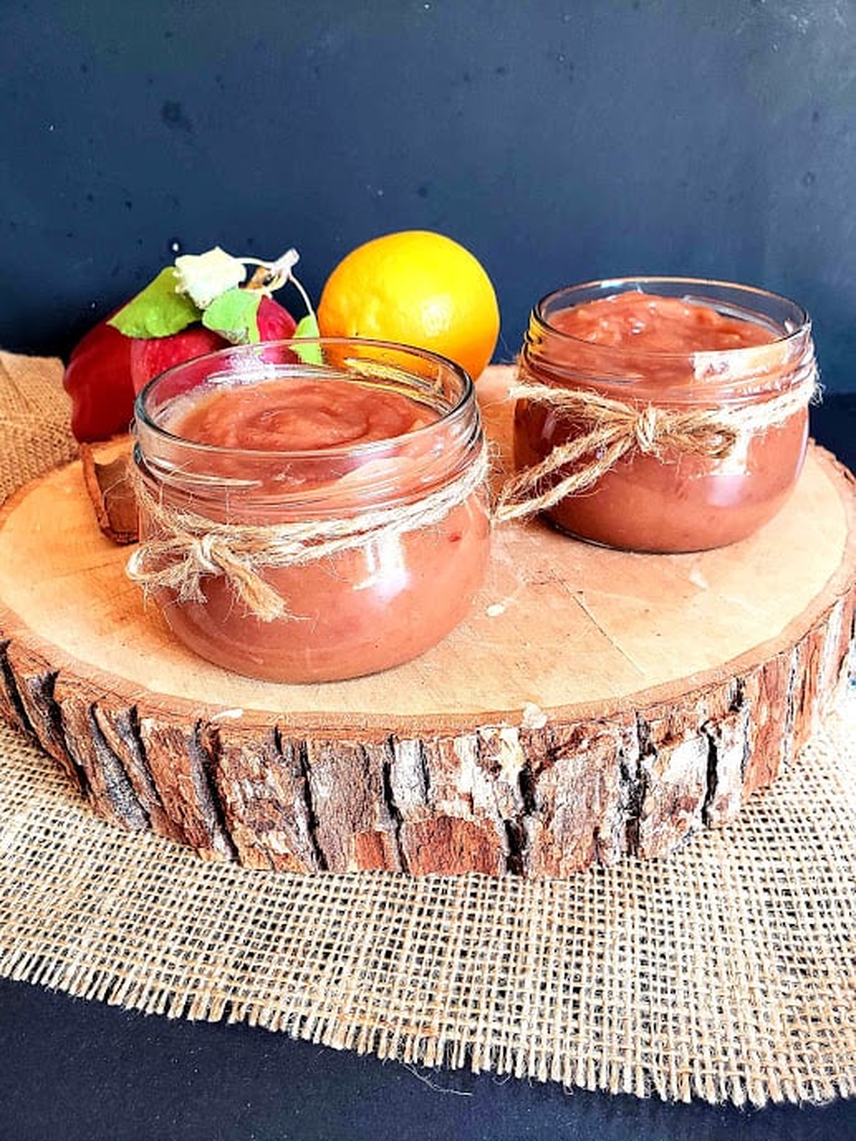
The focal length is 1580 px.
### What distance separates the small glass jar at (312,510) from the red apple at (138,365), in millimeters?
approx 170 mm

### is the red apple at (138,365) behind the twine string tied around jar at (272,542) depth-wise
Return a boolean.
True

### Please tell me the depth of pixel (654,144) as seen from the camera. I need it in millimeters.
Pixel (654,144) sits about 650 mm away.

